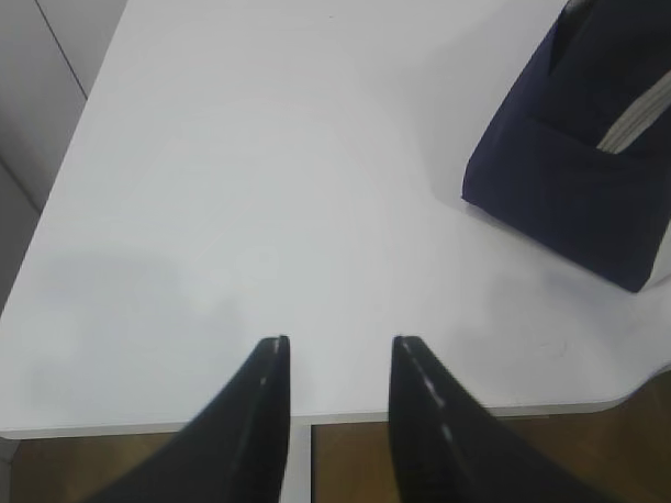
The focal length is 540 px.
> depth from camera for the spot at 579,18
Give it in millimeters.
269 millimeters
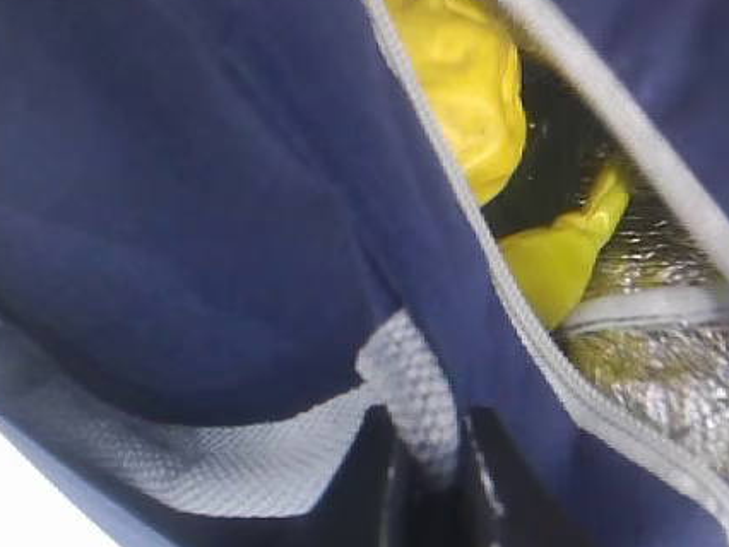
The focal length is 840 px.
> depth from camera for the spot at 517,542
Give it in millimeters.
82 millimeters
